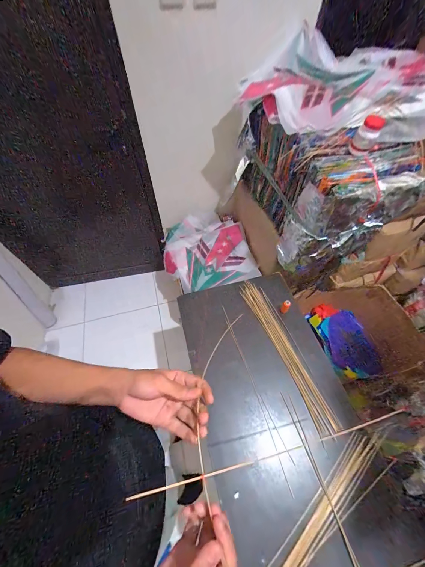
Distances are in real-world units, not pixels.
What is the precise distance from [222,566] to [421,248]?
1516 mm

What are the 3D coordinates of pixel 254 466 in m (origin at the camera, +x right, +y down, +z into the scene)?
(0.101, 0.437, 0.535)

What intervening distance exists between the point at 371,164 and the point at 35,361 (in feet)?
3.114

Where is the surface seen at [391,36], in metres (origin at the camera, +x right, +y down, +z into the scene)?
(0.666, -0.920, 0.836)

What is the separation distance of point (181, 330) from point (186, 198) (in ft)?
2.956

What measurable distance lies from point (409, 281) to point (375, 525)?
3.953ft

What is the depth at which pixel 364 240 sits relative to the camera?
82.7cm

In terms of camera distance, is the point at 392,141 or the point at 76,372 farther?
the point at 392,141

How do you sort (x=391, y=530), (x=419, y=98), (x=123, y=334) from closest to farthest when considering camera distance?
(x=391, y=530) → (x=419, y=98) → (x=123, y=334)

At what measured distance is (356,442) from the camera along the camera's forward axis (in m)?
0.547

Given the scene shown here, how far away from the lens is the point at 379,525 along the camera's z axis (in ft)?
1.932

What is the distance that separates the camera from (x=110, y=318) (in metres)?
1.551

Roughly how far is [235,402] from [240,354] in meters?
0.128

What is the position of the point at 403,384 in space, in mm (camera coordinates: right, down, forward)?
(907, 479, 1065)

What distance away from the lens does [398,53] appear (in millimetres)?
829

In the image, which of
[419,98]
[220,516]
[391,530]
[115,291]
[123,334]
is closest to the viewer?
[220,516]

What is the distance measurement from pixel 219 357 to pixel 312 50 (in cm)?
115.9

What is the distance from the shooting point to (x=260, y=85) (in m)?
0.747

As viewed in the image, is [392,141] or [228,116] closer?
[392,141]

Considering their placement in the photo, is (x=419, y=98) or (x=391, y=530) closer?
(x=391, y=530)

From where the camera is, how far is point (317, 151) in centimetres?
64.7

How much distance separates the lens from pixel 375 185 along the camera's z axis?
661 mm

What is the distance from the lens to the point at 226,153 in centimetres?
110.0
